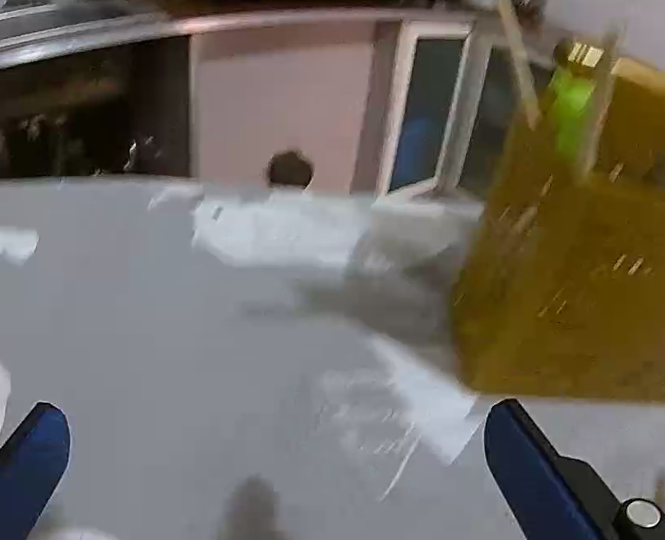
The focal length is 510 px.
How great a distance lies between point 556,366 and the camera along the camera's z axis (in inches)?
9.33

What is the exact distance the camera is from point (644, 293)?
0.205 m

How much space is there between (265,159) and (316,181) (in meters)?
0.227

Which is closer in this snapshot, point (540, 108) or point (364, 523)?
point (364, 523)

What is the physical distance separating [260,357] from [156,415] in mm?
59

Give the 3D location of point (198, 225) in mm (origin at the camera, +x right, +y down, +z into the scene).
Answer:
(-83, -28, 309)

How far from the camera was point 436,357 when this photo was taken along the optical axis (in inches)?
10.32

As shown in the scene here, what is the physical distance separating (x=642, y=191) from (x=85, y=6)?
1127 millimetres

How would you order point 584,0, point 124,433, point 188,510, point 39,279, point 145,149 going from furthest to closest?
point 584,0 > point 145,149 > point 39,279 > point 124,433 > point 188,510

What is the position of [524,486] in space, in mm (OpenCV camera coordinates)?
(41, 44, 93)

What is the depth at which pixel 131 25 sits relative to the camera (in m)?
0.755

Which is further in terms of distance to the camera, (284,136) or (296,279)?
(284,136)

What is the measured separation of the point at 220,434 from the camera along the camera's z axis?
8.16 inches

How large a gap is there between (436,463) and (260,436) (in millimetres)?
79

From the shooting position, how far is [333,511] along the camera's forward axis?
0.188m

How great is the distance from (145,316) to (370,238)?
14.9 cm

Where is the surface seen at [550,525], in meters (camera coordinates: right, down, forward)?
(0.042, 0.047, 0.080)

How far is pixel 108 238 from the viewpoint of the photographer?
0.958 feet

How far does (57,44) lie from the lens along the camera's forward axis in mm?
672

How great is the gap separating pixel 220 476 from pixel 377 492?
65 millimetres

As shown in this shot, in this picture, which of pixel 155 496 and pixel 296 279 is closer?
pixel 155 496

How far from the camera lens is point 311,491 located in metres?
0.193

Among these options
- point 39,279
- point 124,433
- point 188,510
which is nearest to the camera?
point 188,510
